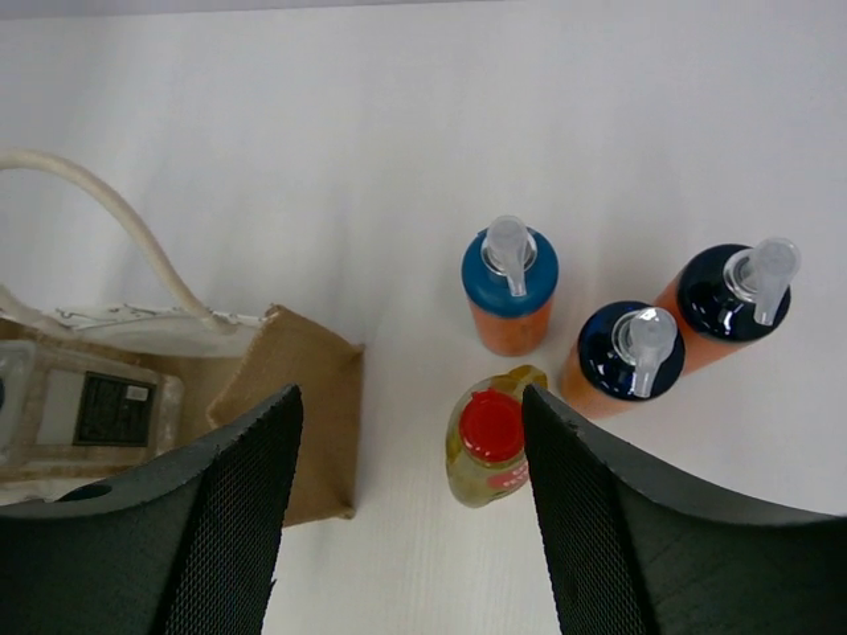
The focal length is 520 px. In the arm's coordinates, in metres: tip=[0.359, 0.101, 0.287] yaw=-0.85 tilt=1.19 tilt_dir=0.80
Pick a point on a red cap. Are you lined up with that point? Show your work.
Red cap: at (490, 423)
Going straight down, the gripper lands at: (450, 429)
Error right in the image: about 0.020 m
Error up in the image: about -0.002 m
Image right, in the arm's axes = (cos(yaw), sin(yaw)) = (cos(-0.85), sin(-0.85)) = (0.660, -0.751)
Image up, in the arm's axes = (-sin(yaw), cos(yaw)) = (0.751, 0.660)
Move = error right * image right + error up * image up = 0.020 * (0.660, -0.751) + (-0.002) * (0.751, 0.660) = (0.012, -0.016) m
Target = tip + move = (0.359, 0.101) + (0.012, -0.016) = (0.371, 0.085) m
Distance to move = sqrt(0.012^2 + (-0.016)^2) = 0.02000 m
Lined up (within 0.02 m)? 0.02000 >= 0.02, so no
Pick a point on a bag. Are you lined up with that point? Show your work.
Bag: at (192, 349)
Going straight down, the gripper lands at: (450, 429)
Error right in the image: about -0.230 m
Error up in the image: about 0.081 m
Image right, in the arm's axes = (cos(yaw), sin(yaw)) = (cos(-0.85), sin(-0.85)) = (0.660, -0.751)
Image up, in the arm's axes = (-sin(yaw), cos(yaw)) = (0.751, 0.660)
Move = error right * image right + error up * image up = -0.230 * (0.660, -0.751) + 0.081 * (0.751, 0.660) = (-0.091, 0.226) m
Target = tip + move = (0.359, 0.101) + (-0.091, 0.226) = (0.268, 0.327) m
Distance to move = sqrt((-0.091)^2 + 0.226^2) = 0.244 m
Lined up (within 0.02 m)? 0.244 >= 0.02, so no
